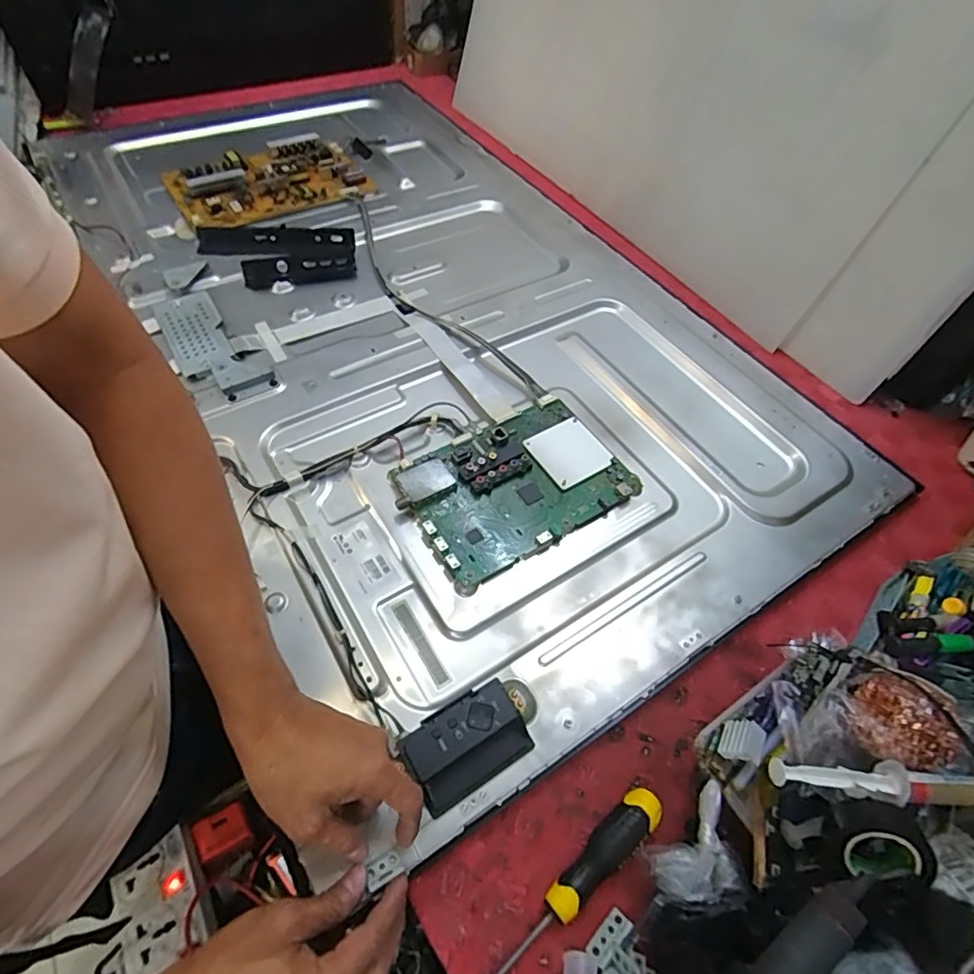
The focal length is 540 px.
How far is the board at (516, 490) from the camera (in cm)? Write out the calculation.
Edge pixels: (424, 542), (597, 439)
Actual size ≈ 20.8 cm
Size in the image = √((597 − 424)² + (542 − 439)²) = 201 px
Depth = focal length × actual size / size in the image = 540 × 20.8 / 201 = 55.9 cm
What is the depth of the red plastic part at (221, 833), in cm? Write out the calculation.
Edge pixels: (193, 842), (248, 821)
Actual size ≈ 5.6 cm
Size in the image = √((248 − 193)² + (842 − 821)²) = 59 px
Depth = focal length × actual size / size in the image = 540 × 5.6 / 59 = 51.3 cm
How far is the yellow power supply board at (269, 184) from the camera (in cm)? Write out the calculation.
Edge pixels: (173, 203), (356, 163)
Actual size ≈ 30.0 cm
Size in the image = √((356 − 173)² + (203 − 163)²) = 187 px
Depth = focal length × actual size / size in the image = 540 × 30.0 / 187 = 86.6 cm
